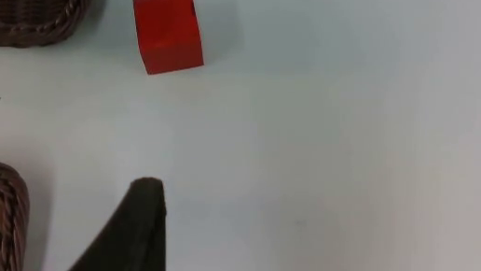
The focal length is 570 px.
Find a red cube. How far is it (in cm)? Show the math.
Position in the image: (168, 33)
Edges: (137, 37), (197, 27)
Apparent span = sqrt((197 - 137)**2 + (37 - 27)**2) = 61 px
Physical span ~ 4.9 cm
Distance from the camera = focal length * physical span / apparent span = 570 * 4.9 / 61 = 45.8 cm
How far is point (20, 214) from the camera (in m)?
0.378
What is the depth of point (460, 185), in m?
0.425
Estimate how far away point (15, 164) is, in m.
0.464
